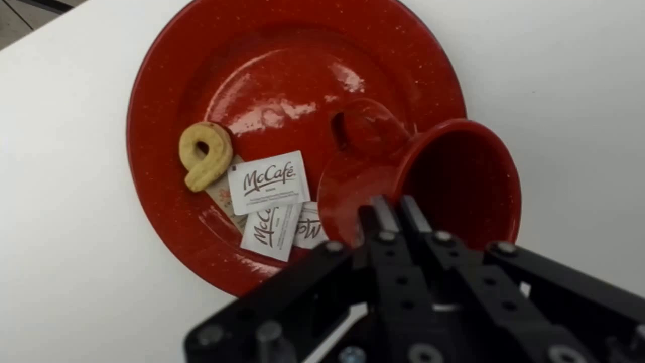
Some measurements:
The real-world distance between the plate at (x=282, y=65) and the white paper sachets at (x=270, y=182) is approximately 9.2 cm.
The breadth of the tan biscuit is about 4.2 cm.
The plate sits 28.6 cm from the camera.
